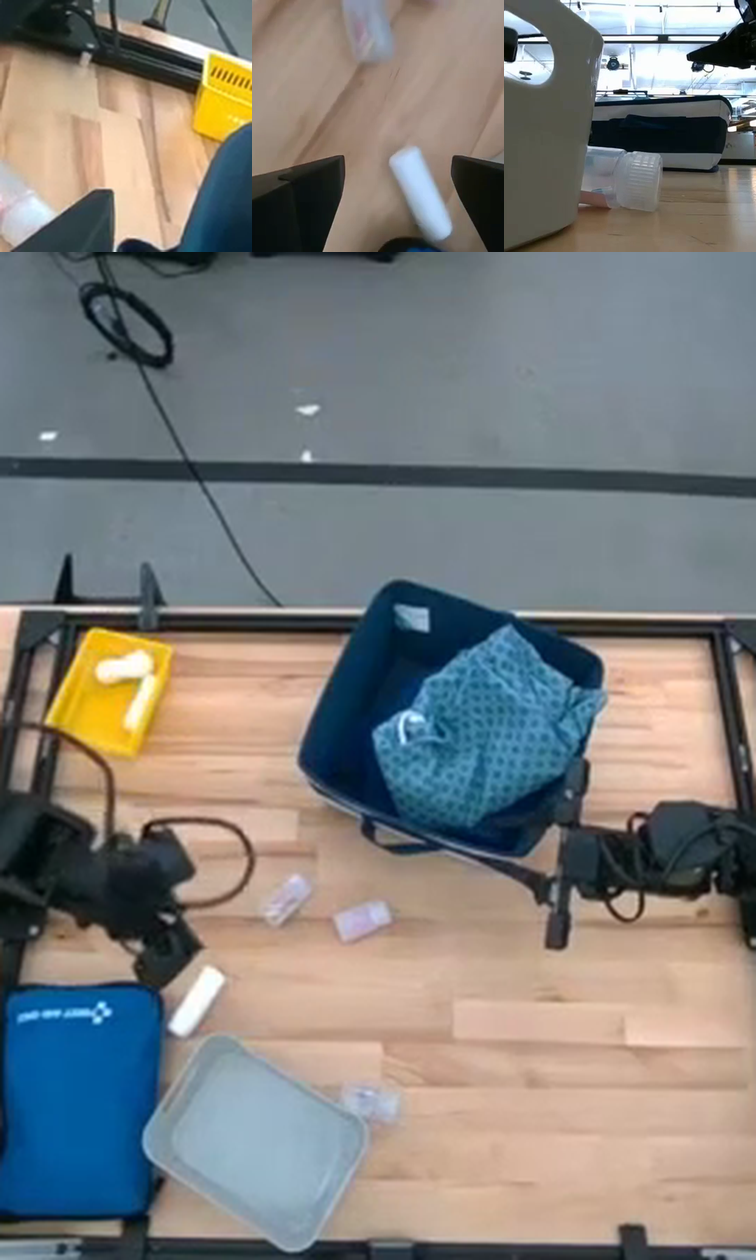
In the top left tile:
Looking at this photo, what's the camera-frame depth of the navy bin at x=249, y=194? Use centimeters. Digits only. 33.9
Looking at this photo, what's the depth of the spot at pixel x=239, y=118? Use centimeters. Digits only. 57.4
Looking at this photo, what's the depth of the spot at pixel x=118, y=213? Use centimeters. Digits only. 42.6
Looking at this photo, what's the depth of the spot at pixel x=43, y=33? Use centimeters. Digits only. 59.9
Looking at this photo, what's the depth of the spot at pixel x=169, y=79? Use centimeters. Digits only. 65.7
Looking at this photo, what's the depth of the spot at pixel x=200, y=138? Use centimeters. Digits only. 57.7
